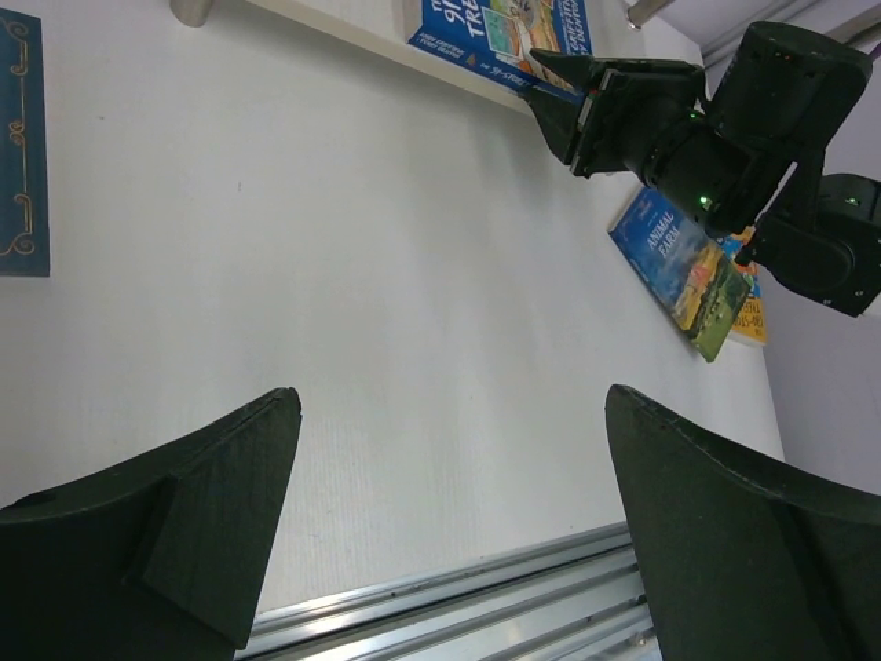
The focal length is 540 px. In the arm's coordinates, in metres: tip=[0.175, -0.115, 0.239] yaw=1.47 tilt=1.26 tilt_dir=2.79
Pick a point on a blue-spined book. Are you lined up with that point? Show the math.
Blue-spined book: pixel (487, 37)
Where the gripper would land, going straight down: (229, 453)
Error right in the picture ≈ 0.134 m
Error up in the picture ≈ 0.319 m
Picture right, in the arm's axes = (cos(yaw), sin(yaw)) = (cos(1.47), sin(1.47)) = (0.101, 0.995)
Picture up, in the arm's axes = (-sin(yaw), cos(yaw)) = (-0.995, 0.101)
Move = error right × picture right + error up × picture up = 0.134 × (0.101, 0.995) + 0.319 × (-0.995, 0.101) = (-0.304, 0.166) m
New position = tip + move = (0.175, -0.115) + (-0.304, 0.166) = (-0.129, 0.051) m
Length of the move = √((-0.304)² + 0.166²) = 0.346 m
Lined up (within 0.02 m)? 0.346 ≥ 0.02, so no
